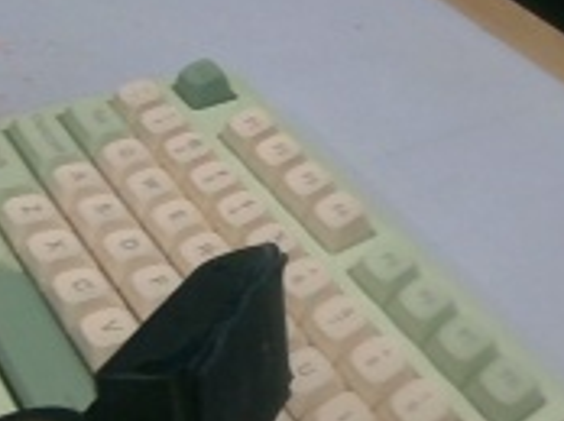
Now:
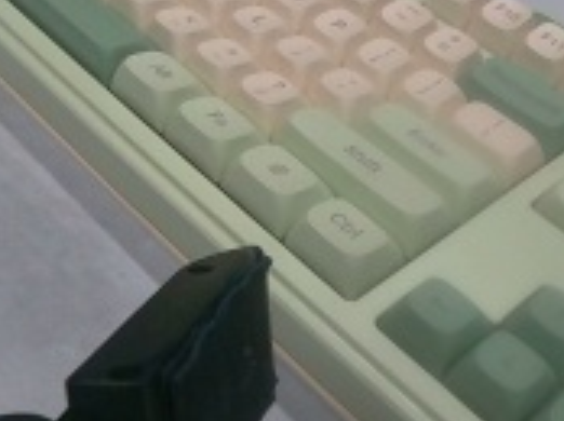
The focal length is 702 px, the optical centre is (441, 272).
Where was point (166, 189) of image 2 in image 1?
out of view
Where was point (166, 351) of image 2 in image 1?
on the gripper
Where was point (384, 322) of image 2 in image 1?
out of view
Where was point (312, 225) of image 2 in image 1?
out of view
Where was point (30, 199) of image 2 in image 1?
out of view
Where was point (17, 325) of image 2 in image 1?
out of view
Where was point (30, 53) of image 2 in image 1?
out of view
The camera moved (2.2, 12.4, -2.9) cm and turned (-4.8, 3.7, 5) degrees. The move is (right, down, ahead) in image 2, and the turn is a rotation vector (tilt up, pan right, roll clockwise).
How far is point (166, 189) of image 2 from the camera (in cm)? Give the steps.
Match in image 1: out of view, so can't triangulate
Estimated depth: about 16.6 cm
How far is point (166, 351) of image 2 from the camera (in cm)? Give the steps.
Match in image 1: it moves with the camera, so can't triangulate
Estimated depth: about 6.8 cm
